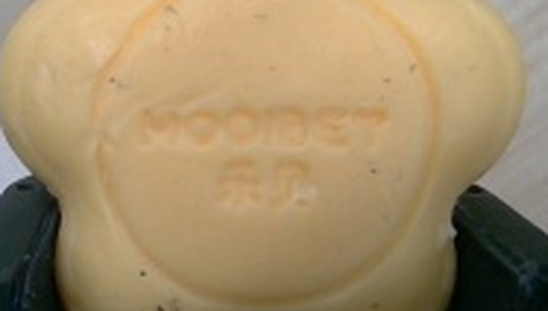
range to the point at (x=420, y=130)	7cm
distance from the point at (x=71, y=33) to the point at (x=353, y=110)	3cm
camera depth of the point at (x=71, y=33)	6cm
the point at (x=109, y=42) to the point at (x=382, y=133) straight line	3cm
the point at (x=461, y=168) distance from the point at (x=21, y=233)	5cm
the point at (x=21, y=233) depth (from camera)	7cm
